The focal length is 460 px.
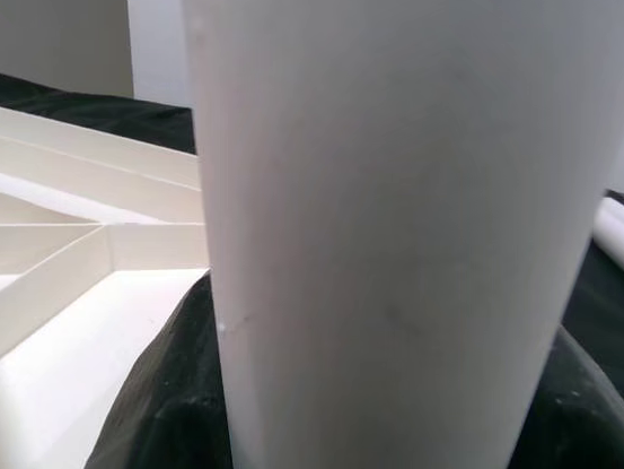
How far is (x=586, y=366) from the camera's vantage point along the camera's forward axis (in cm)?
6.3

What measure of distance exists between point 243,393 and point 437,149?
3.8cm

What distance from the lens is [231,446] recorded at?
62 millimetres

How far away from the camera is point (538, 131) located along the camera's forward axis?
4.6 cm

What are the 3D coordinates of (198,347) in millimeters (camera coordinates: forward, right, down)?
(64, -16, 16)

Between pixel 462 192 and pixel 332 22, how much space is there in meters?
0.021

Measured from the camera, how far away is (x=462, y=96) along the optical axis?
0.142 ft

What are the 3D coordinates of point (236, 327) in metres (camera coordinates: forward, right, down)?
(0.056, -0.009, 0.011)

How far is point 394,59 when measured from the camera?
42mm

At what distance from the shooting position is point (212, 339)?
0.214 feet

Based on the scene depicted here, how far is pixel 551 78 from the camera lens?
0.044 m

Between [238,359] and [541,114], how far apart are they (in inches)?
1.72

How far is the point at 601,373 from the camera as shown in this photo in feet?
0.210

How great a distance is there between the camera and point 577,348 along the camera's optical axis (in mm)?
66

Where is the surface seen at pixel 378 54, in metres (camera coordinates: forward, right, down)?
(0.042, 0.006, -0.017)

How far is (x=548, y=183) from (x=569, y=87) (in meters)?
0.010
